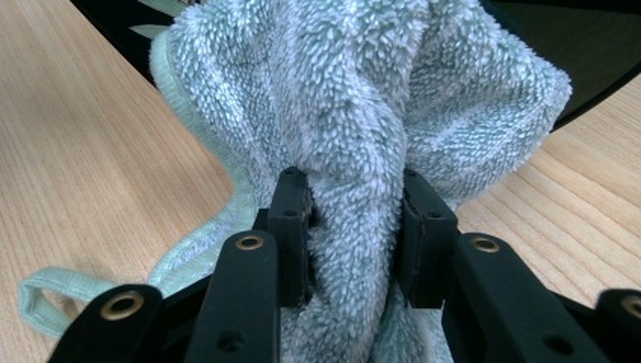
Operator: Checking: how far is the towel located at (363, 91) from my camera right now?
Robot: 7.8 cm
Operator: I want to know how far pixel (579, 271) is from the camera.
Robot: 12.3 cm
Operator: Please tell me the depth of pixel (241, 214) as seen from the camera.
Robot: 11.0 cm
Operator: Looking at this photo, what's the depth of pixel (254, 40)?
Robot: 8.2 cm
